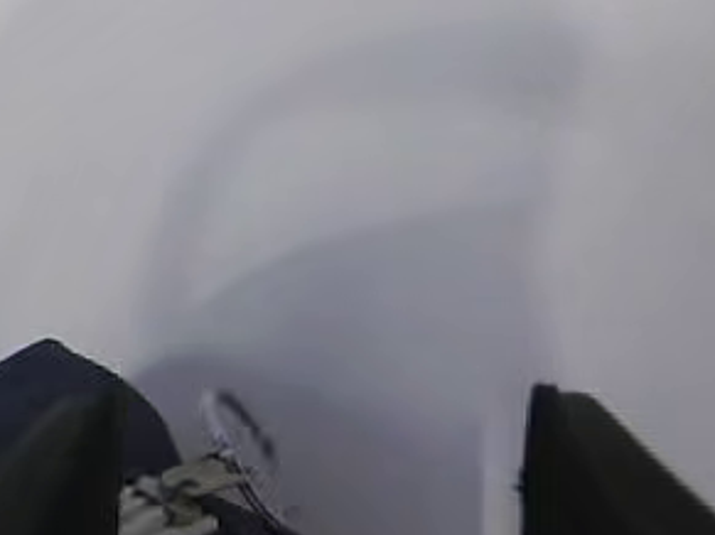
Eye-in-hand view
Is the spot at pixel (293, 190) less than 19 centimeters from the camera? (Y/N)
N
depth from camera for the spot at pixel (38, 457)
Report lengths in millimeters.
103 millimeters
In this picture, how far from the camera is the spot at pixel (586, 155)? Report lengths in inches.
12.3 inches
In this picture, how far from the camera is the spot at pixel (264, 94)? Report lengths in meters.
0.332 meters
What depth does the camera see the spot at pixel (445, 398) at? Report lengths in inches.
12.3 inches
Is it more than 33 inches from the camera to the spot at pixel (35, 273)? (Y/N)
N
